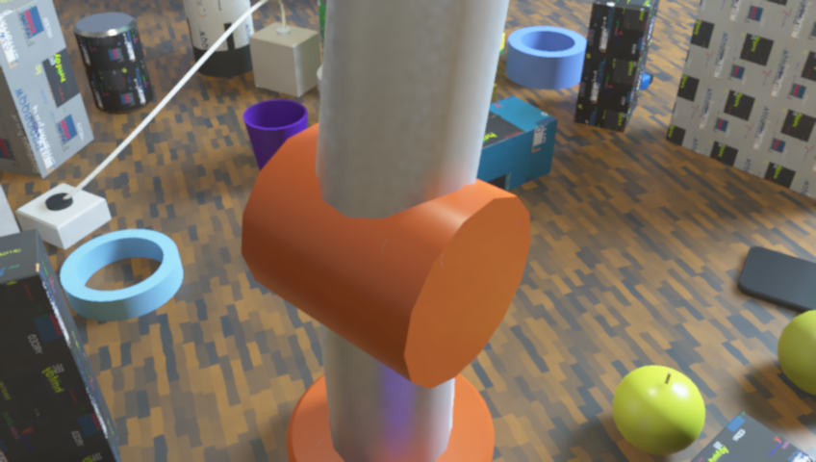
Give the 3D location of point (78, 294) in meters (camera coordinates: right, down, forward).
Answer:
(-0.282, 0.054, 0.605)

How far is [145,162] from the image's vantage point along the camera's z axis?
0.822 m

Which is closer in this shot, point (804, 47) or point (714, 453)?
point (714, 453)

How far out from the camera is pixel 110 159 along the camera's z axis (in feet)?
2.338

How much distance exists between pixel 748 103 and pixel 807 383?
35.7 cm

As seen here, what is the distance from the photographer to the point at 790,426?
0.526 meters

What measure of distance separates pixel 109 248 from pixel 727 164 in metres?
0.675

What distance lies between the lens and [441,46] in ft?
0.974

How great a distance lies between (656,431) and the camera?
0.475 metres

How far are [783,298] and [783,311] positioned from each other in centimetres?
1.1

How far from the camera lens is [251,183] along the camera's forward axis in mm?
786

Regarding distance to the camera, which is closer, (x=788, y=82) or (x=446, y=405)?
(x=446, y=405)

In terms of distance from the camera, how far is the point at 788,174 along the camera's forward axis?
2.533 ft

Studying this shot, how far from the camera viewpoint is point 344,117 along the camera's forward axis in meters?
0.322

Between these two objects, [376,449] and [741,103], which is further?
[741,103]

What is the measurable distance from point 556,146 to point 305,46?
13.88 inches

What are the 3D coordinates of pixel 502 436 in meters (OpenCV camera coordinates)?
(0.069, 0.150, 0.519)
